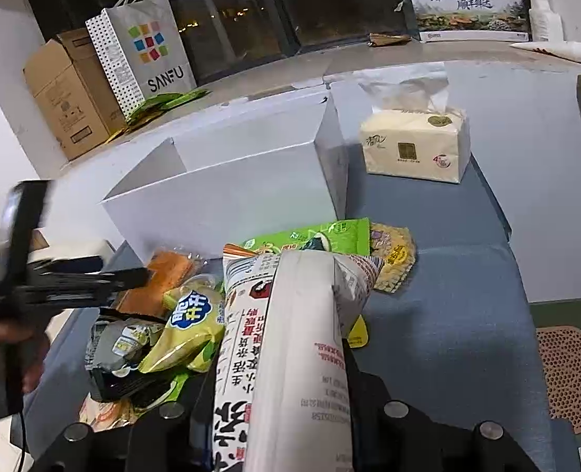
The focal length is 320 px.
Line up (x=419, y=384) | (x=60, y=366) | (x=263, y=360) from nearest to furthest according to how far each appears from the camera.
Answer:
(x=263, y=360)
(x=419, y=384)
(x=60, y=366)

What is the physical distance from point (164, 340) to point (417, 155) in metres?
0.339

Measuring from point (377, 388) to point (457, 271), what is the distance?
0.701ft

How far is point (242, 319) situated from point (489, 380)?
184 mm

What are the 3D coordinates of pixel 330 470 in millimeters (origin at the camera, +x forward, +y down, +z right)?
(57, 51, 9)

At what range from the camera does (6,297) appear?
16.2 cm

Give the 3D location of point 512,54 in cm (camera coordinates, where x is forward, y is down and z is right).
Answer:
(41.6, -34.2, 40.3)

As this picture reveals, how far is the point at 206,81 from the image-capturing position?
1062 millimetres

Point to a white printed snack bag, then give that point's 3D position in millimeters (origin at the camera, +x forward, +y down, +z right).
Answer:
(287, 349), at (82, 30, -1)

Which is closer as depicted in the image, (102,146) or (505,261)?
(505,261)

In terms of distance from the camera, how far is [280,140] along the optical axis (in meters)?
0.474

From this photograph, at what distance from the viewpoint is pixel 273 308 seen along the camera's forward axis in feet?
0.319

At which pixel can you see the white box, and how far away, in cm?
(224,196), 31.9 cm

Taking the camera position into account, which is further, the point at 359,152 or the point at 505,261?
the point at 359,152

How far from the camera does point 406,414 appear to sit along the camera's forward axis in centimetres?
6.9

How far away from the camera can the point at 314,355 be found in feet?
0.268

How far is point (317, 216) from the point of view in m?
0.316

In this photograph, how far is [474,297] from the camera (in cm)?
23.2

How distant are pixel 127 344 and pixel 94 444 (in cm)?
18.7
